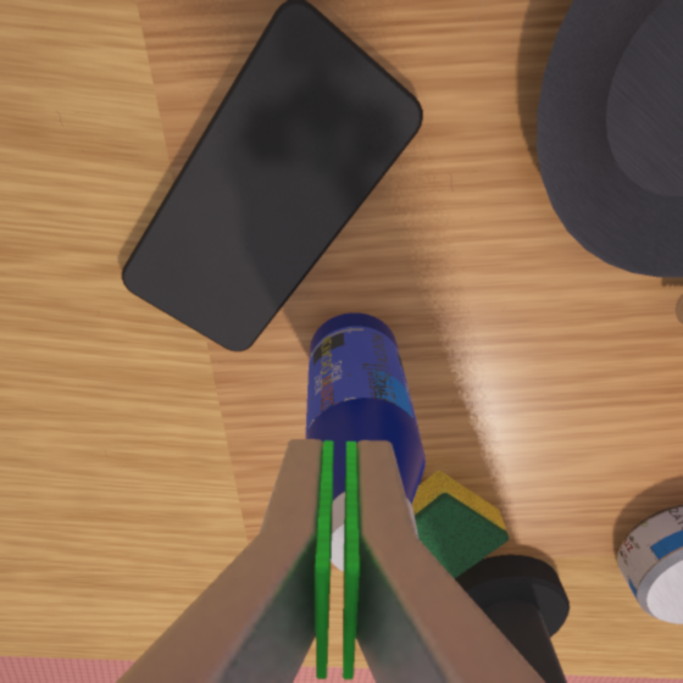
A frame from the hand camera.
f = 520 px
### Using depth, how far is the phone @ (272, 178) from the bottle @ (361, 404)?
[A] 50 mm [B] 104 mm
B

### Need depth of the spot at (31, 525) from the camera.
[A] 161 mm [B] 333 mm [C] 78 mm [D] 38 mm
B

### Say how far the spot at (457, 327) is from the sponge @ (456, 523).
[A] 123 mm [B] 30 mm [C] 61 mm
A

### How far from the spot at (78, 555) is the spot at (103, 342)?
[A] 173 mm [B] 103 mm
A

